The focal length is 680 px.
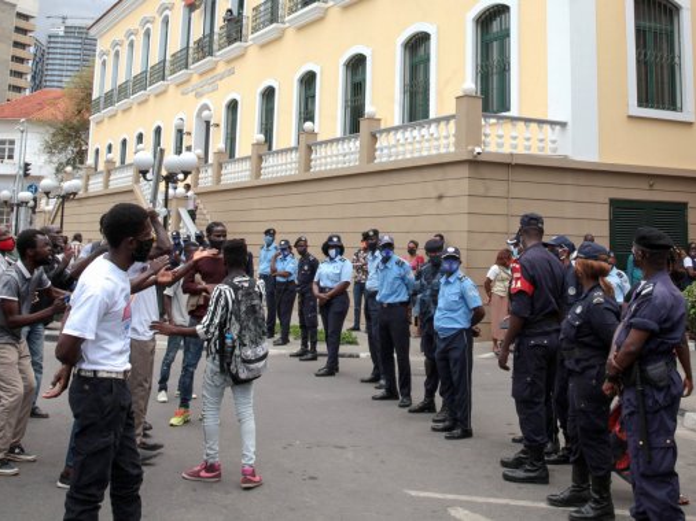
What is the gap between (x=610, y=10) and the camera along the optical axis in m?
14.0

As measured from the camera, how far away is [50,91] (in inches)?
2439

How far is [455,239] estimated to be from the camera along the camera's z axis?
13357mm

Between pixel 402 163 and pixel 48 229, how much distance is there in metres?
8.07

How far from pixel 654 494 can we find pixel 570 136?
36.1ft

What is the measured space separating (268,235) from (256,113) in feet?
35.0

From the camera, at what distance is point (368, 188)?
616 inches

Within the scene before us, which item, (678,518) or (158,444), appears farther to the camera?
(158,444)

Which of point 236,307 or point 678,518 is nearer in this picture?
point 678,518

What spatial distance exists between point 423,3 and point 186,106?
14.4 meters

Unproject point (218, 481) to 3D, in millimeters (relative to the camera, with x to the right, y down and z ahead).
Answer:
(-974, 1679, 5227)

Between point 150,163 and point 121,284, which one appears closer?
point 121,284

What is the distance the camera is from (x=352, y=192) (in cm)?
1616

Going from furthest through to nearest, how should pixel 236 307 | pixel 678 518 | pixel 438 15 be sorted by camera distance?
1. pixel 438 15
2. pixel 236 307
3. pixel 678 518

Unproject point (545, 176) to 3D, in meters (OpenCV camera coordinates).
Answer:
(3.97, -1.69, 13.52)

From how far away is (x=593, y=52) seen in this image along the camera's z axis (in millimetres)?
13744

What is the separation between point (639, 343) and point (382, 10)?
16051 millimetres

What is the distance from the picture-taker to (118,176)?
94.0 ft

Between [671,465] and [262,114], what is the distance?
2104cm

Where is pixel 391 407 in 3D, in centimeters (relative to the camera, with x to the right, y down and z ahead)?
(52, 172, 795)

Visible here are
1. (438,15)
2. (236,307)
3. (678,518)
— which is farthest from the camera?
(438,15)

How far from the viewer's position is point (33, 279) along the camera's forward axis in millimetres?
5692

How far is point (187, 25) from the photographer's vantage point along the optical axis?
1123 inches
